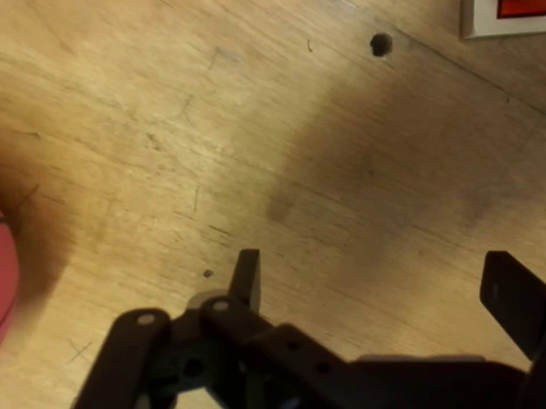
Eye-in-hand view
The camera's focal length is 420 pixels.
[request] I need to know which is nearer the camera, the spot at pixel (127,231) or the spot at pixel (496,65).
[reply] spot at pixel (496,65)
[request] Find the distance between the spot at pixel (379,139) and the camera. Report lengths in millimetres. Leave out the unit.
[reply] 187
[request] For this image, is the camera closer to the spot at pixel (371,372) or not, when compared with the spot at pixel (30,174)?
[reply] Yes
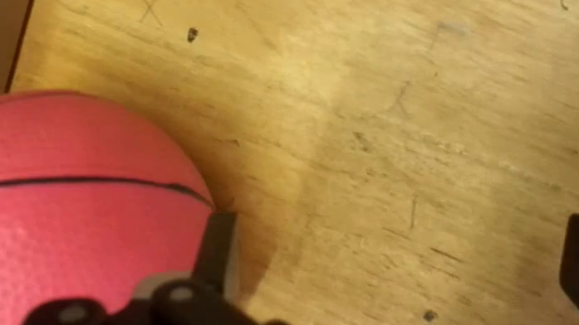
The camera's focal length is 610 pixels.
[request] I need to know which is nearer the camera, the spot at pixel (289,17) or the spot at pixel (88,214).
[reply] spot at pixel (88,214)
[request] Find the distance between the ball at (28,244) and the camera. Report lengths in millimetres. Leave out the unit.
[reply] 158
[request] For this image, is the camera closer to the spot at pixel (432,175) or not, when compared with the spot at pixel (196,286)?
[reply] No
